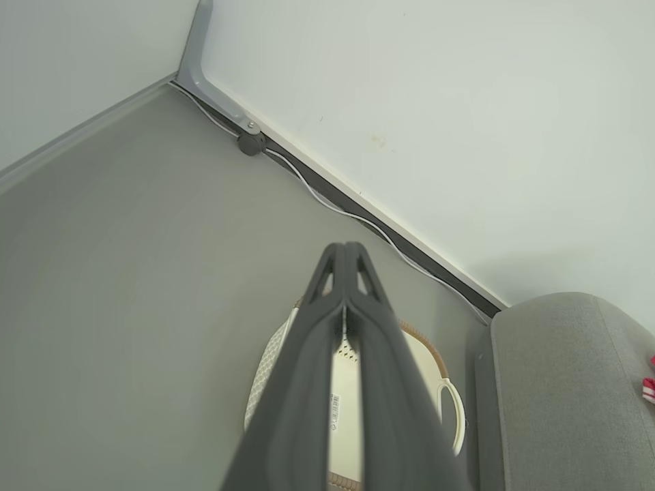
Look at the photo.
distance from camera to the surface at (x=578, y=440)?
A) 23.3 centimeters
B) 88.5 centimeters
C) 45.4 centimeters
C) 45.4 centimeters
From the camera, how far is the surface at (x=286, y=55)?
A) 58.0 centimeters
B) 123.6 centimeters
A) 58.0 centimeters
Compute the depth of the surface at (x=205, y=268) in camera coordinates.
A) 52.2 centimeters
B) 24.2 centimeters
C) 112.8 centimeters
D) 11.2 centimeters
A) 52.2 centimeters
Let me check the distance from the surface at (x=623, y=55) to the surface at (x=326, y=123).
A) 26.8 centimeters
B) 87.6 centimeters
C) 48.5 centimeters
C) 48.5 centimeters
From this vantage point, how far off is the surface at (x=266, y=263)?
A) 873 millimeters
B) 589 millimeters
B) 589 millimeters
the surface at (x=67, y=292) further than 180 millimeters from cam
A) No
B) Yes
B) Yes
